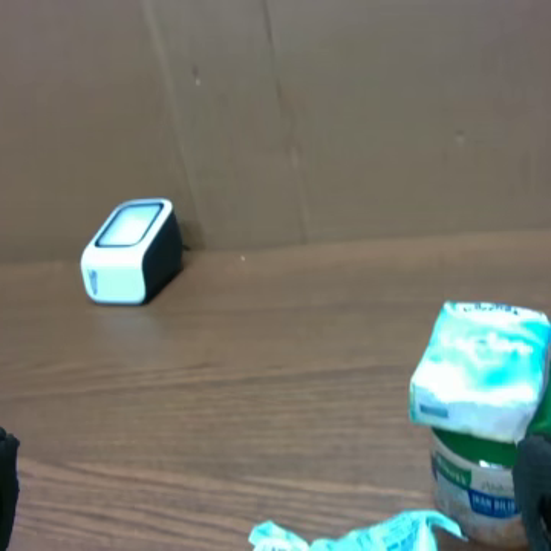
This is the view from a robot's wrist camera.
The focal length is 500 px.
left/right shift for the round green lid (cm):
9.2 right
range to the teal packet at <415, 525> from gripper tips (cm):
15.0
TCP to the round green lid along tool axis (cm):
8.9
